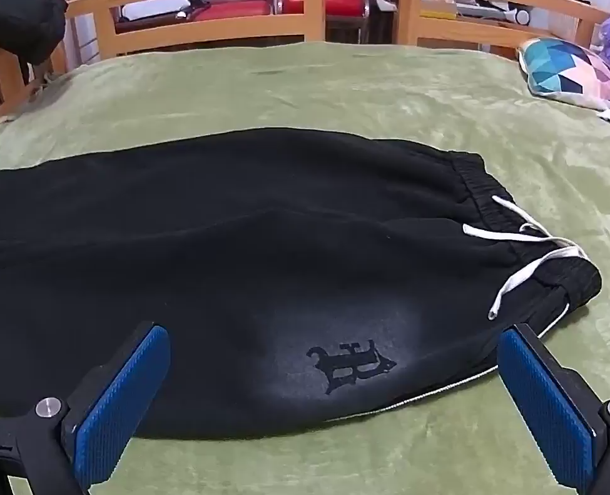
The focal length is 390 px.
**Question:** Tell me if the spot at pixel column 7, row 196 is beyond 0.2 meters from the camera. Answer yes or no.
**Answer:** yes

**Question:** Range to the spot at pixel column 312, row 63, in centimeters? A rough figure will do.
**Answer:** about 88 centimeters

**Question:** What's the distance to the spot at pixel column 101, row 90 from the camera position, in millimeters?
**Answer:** about 851 millimeters

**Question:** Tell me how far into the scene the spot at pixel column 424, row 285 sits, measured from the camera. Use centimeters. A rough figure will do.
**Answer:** about 37 centimeters

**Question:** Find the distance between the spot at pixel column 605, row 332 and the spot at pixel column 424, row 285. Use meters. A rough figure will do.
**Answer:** about 0.22 meters

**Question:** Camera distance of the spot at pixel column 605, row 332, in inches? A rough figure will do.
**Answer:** about 12 inches

